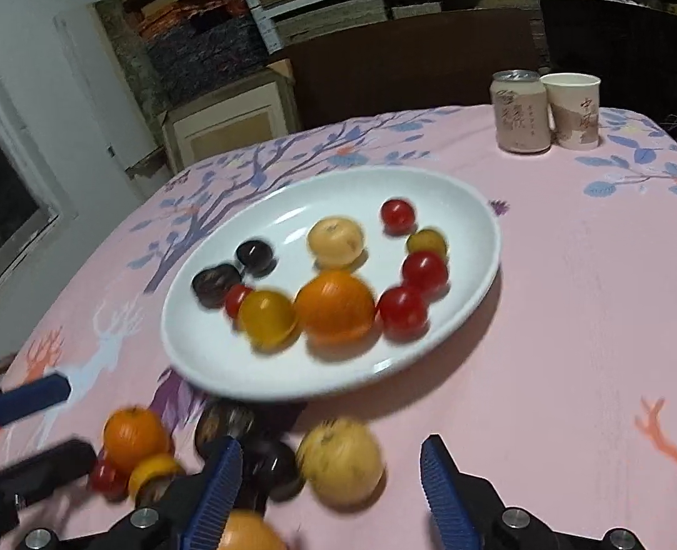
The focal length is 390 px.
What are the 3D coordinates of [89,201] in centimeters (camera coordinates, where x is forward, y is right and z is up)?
(127.5, -97.0, 33.5)

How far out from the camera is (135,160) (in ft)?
4.794

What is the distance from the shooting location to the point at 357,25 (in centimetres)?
113.5

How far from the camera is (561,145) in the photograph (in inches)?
15.24

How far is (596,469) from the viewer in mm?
133

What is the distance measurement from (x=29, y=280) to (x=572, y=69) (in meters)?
1.880

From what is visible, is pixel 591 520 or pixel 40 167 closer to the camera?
pixel 591 520

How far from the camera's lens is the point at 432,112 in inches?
21.44

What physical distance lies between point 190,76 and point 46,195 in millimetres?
778

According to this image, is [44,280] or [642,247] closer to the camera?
[642,247]

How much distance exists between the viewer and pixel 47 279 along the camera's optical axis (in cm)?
111.1

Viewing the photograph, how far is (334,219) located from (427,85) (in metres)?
1.092

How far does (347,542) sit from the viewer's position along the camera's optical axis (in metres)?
0.146

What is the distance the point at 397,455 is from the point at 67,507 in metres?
0.247

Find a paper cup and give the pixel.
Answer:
(572, 111)

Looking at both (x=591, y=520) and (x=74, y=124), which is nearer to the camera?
(x=591, y=520)

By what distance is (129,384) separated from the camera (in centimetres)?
28.1

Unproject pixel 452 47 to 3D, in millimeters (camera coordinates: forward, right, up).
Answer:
(1050, 360, 751)
